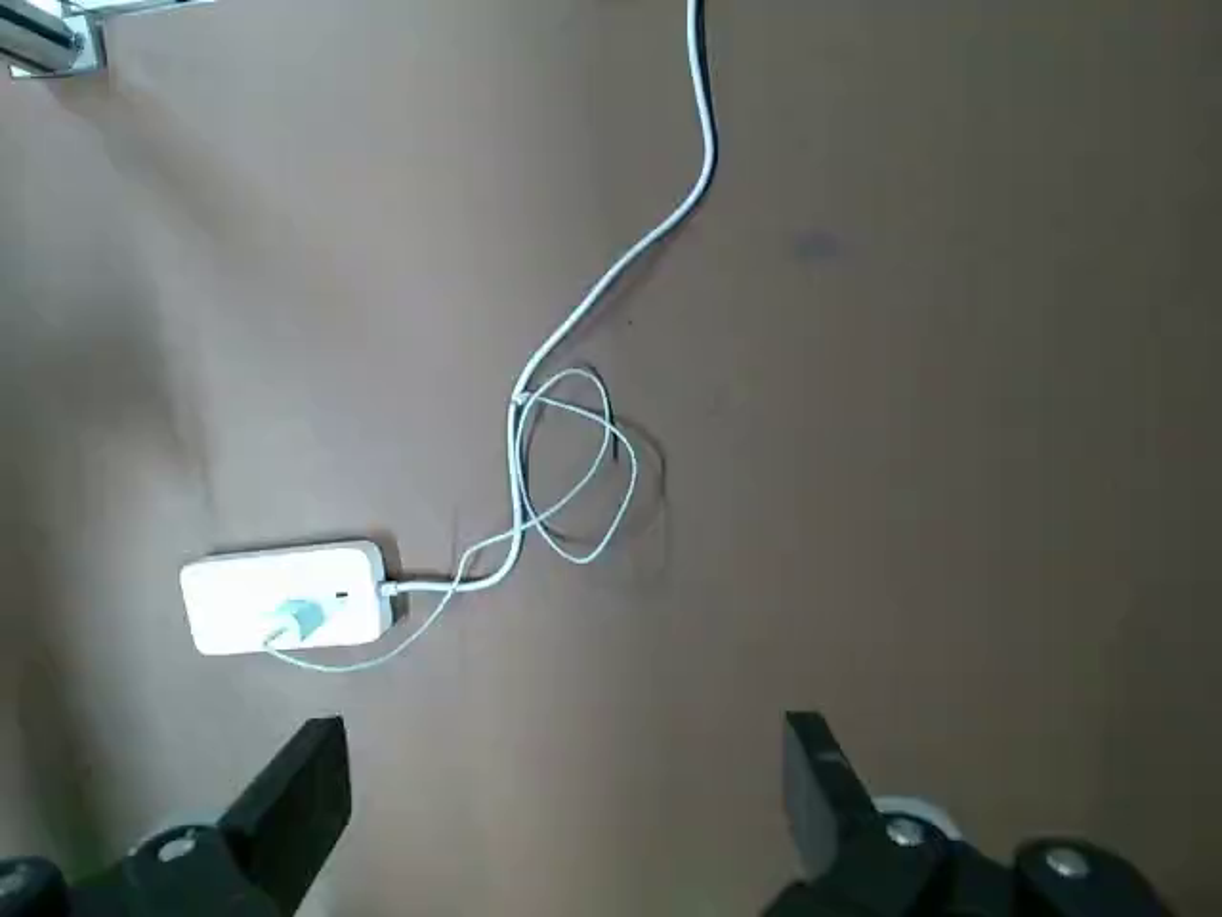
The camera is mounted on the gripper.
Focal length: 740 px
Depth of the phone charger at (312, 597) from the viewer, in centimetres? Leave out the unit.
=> 65.5
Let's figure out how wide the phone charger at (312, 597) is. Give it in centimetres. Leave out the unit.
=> 9.1
